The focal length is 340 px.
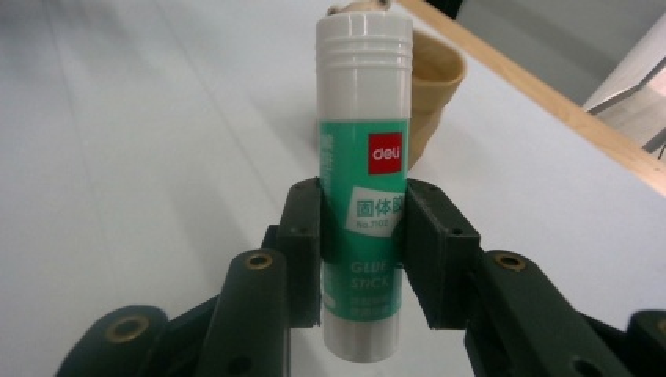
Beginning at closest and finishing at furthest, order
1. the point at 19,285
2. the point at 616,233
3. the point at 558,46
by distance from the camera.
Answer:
the point at 19,285, the point at 616,233, the point at 558,46

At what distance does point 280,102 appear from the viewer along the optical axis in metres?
0.281

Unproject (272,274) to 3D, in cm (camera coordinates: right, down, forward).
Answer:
(-1.2, 1.7, 6.7)

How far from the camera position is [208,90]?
27.5 cm

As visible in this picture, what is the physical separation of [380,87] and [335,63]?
0.013m

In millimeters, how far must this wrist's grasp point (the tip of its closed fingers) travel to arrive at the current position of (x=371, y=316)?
32

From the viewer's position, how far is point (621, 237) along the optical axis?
247mm

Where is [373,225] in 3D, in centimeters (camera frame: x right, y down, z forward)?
(1.1, 1.0, 9.2)

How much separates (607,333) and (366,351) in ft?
0.197

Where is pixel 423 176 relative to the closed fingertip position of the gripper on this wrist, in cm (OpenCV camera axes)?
(5.8, -1.7, 13.8)

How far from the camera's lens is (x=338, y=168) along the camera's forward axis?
0.298 feet

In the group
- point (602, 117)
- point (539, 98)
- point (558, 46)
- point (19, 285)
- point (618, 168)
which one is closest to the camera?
point (19, 285)

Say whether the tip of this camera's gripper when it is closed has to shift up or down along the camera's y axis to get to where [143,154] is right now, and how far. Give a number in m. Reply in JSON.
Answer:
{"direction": "up", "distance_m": 0.031}

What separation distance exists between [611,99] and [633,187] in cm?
179.9

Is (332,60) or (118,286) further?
(118,286)

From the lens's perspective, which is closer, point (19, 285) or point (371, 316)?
point (371, 316)

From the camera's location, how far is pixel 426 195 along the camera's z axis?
92mm

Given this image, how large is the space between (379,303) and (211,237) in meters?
0.124

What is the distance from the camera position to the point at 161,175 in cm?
21.2

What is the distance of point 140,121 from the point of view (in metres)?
0.240

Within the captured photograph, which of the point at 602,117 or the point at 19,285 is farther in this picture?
the point at 602,117

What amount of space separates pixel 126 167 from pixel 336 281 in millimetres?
178

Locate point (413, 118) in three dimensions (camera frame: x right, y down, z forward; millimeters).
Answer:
(49, -42, 205)

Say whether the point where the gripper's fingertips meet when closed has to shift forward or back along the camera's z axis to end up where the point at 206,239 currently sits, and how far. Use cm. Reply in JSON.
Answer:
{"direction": "forward", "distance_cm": 7.7}

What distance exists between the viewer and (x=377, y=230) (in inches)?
3.62

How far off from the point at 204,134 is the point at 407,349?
19.0 cm

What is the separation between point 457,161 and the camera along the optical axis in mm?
269
